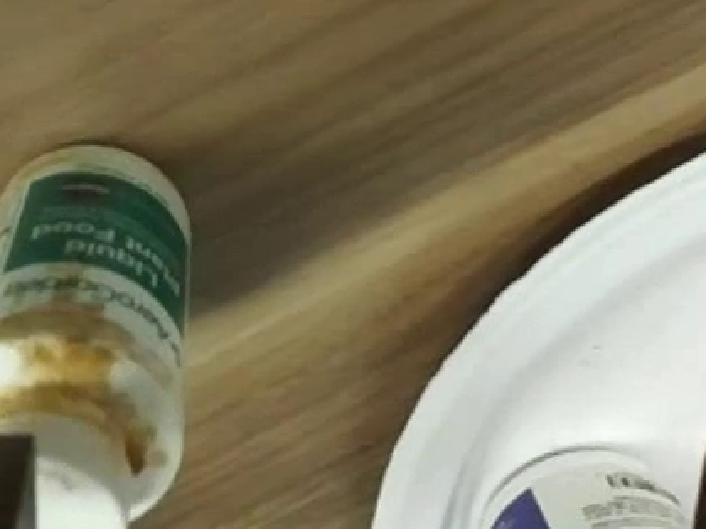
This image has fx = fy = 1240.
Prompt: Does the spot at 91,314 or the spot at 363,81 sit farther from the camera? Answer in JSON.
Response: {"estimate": "spot at 363,81"}

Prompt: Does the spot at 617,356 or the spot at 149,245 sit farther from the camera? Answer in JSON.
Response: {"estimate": "spot at 617,356"}

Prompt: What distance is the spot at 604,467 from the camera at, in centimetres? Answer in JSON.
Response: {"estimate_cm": 29.1}

